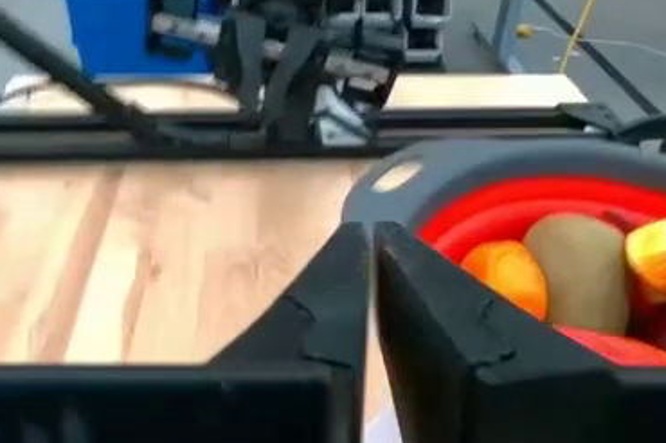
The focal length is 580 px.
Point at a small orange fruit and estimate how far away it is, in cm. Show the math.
Pixel: (501, 265)
Edge pixels: (479, 247), (546, 294)
Size in pixels = sqrt((546 - 479)**2 + (294 - 247)**2) = 82 px
Real size ~ 3.3 cm
Depth = focal length * real size / size in pixels = 580 * 3.3 / 82 = 23.3 cm
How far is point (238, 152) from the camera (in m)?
0.614
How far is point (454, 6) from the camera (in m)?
3.082
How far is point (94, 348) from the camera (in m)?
0.429
